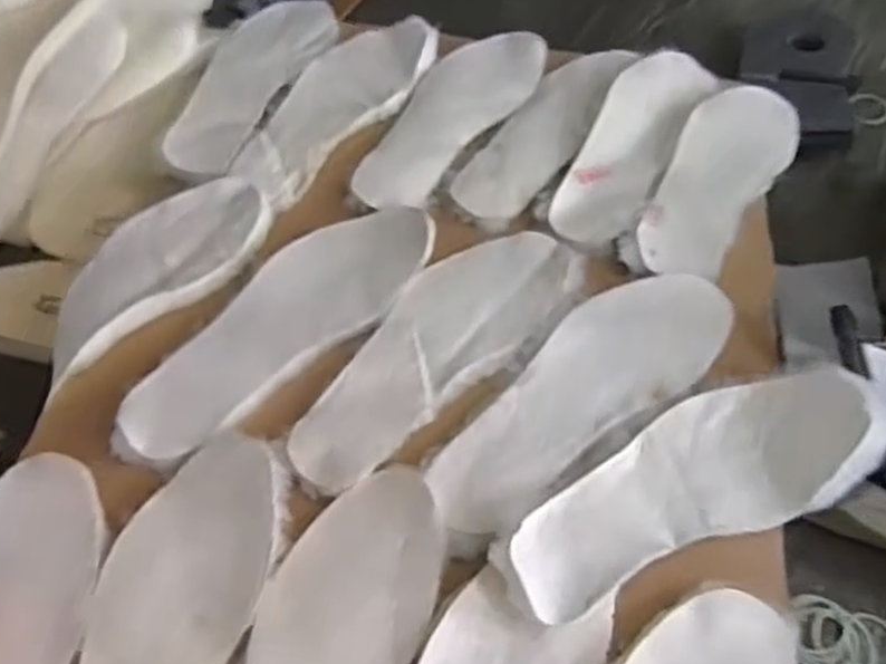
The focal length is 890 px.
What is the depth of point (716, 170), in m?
0.76
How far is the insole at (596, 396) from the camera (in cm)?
63.0
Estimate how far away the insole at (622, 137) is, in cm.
79.8
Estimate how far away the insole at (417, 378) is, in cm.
64.9
